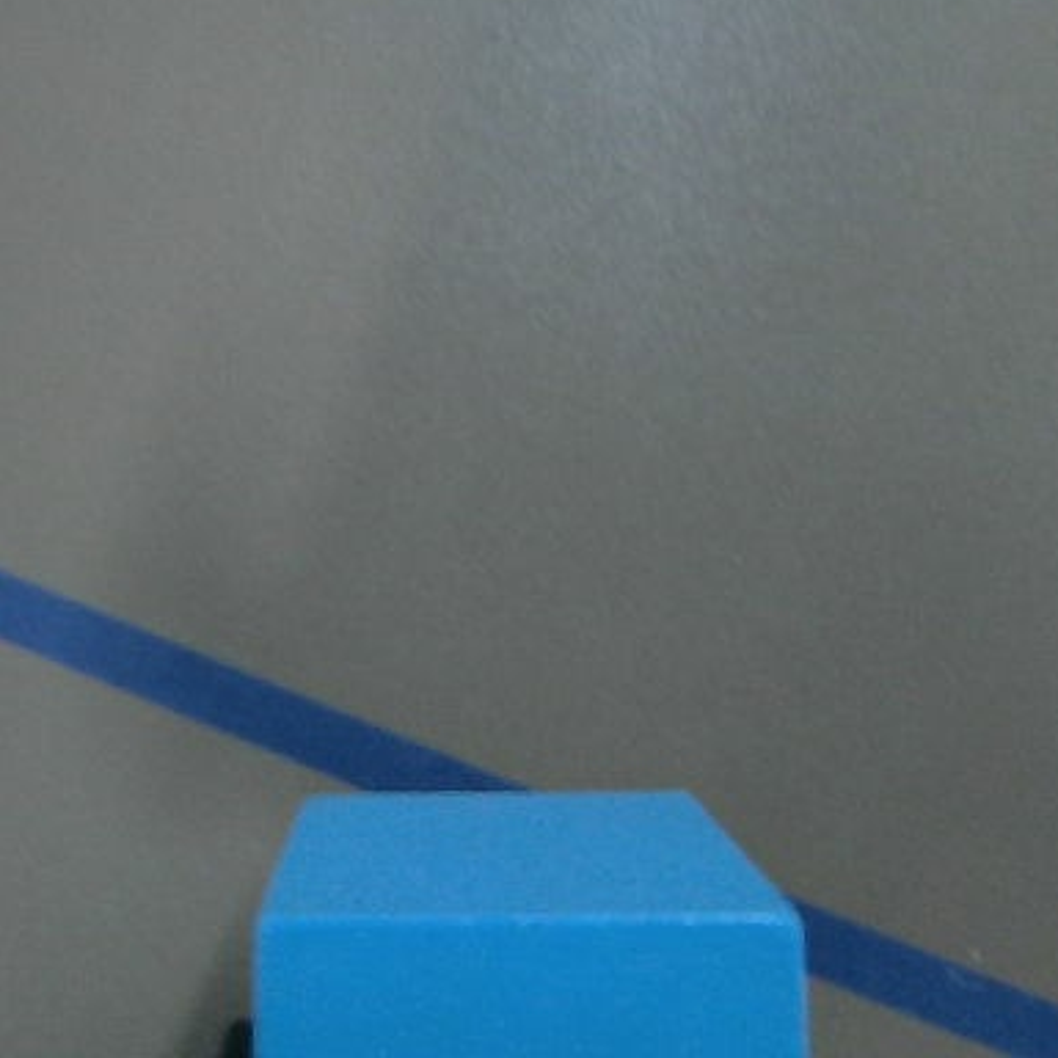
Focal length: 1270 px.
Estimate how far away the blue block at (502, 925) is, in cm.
11.4
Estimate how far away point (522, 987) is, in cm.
11.2
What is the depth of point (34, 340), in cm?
21.2
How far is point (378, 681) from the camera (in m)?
0.205
